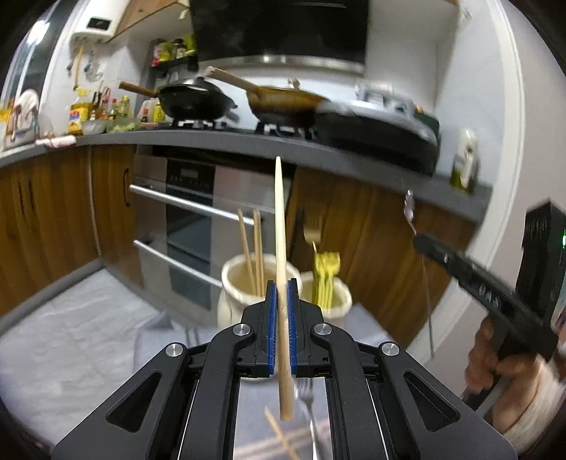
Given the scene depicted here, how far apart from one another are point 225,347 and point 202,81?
0.947 metres

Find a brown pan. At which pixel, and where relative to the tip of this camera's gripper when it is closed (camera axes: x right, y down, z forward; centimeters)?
(283, 103), offset (0.2, -42.8, 44.2)

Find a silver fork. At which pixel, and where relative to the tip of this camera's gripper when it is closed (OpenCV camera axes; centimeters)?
[307, 396], offset (3.3, 18.5, 10.2)

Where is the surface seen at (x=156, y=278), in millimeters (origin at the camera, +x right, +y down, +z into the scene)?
(-511, 182, 764)

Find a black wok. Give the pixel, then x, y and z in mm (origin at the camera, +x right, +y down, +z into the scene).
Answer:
[195,101], at (-356, -535, 712)

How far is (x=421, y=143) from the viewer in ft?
1.027

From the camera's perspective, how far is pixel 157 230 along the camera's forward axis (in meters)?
0.665

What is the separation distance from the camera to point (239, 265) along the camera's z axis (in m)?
0.240

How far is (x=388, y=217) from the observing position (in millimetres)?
420

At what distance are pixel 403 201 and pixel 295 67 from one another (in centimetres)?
88.3

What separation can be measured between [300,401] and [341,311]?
138mm

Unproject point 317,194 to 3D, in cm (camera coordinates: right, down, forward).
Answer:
(7.3, -8.3, 45.6)

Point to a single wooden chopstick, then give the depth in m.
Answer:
(281, 248), 0.143 m

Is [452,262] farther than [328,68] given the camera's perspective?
No

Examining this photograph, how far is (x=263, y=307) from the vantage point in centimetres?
9.9

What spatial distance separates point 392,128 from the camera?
1.026 ft

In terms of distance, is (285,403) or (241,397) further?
(241,397)

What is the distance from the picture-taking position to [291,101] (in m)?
0.567

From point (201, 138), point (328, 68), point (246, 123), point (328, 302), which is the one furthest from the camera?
point (246, 123)

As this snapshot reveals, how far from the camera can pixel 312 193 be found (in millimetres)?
459

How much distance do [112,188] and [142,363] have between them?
805 mm
